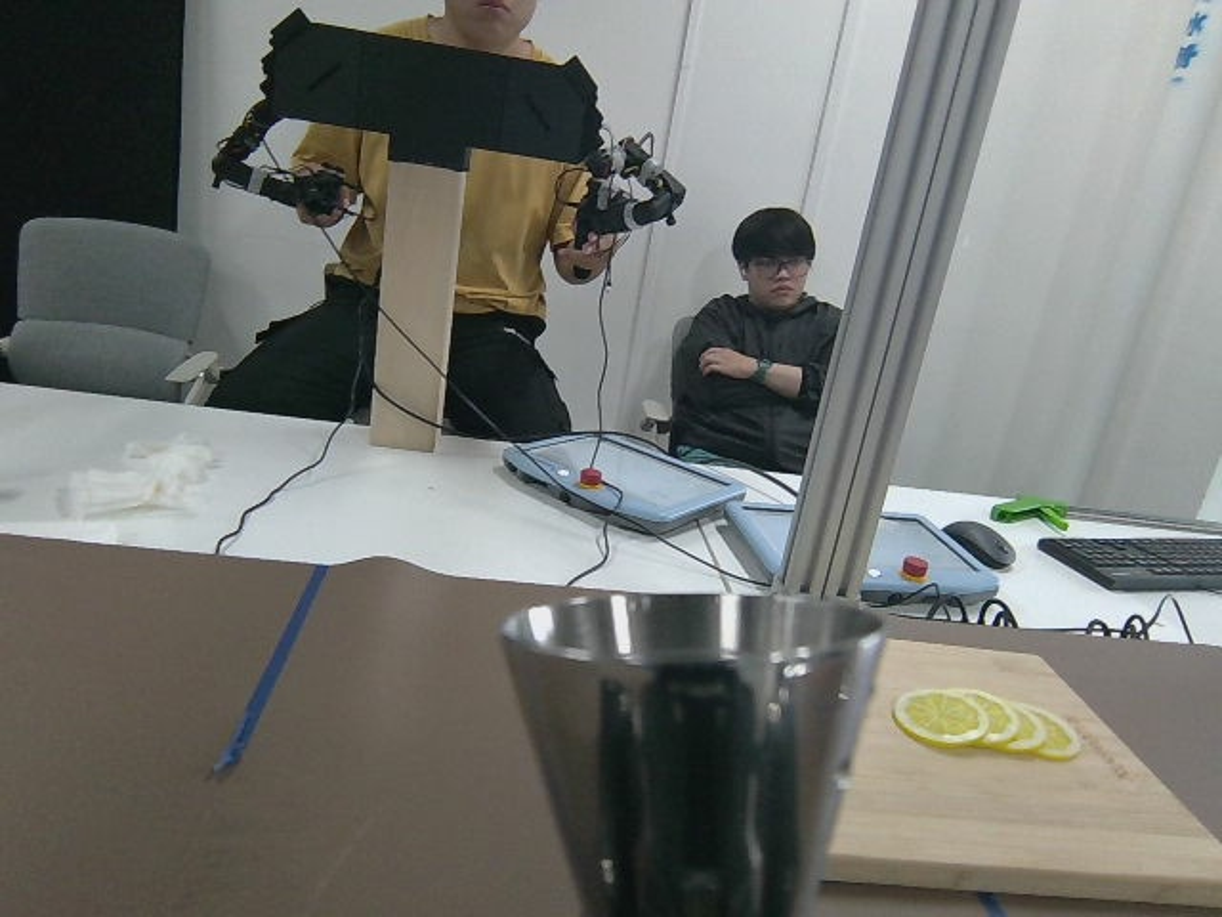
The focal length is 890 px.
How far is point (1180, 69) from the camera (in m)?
2.42
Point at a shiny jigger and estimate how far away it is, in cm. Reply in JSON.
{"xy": [694, 721], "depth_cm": 19.8}
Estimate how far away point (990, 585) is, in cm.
105.7
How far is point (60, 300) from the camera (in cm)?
210.2
